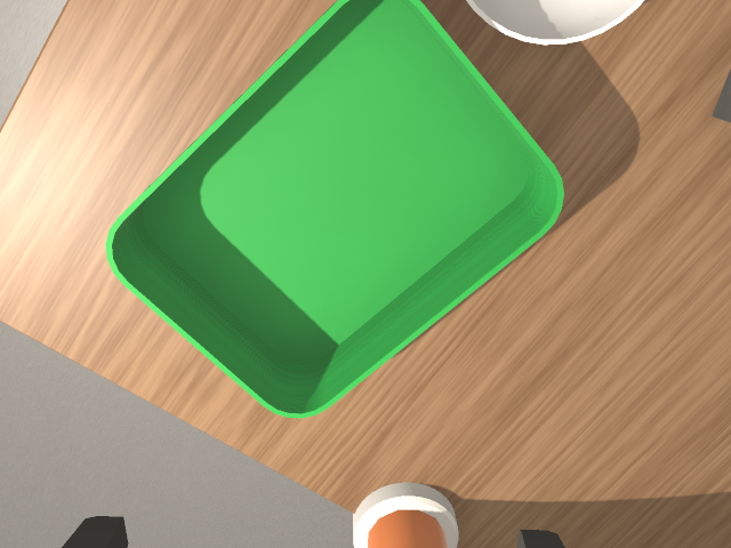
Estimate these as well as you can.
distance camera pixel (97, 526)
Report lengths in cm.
approx. 13.6 cm
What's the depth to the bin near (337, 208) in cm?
approx. 49.2 cm
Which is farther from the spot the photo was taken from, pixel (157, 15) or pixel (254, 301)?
pixel (254, 301)
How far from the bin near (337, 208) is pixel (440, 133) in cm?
approx. 8.9 cm
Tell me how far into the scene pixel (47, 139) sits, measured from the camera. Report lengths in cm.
approx. 47.0 cm
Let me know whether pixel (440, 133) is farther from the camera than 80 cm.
no
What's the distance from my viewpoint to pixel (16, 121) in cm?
approx. 46.5 cm
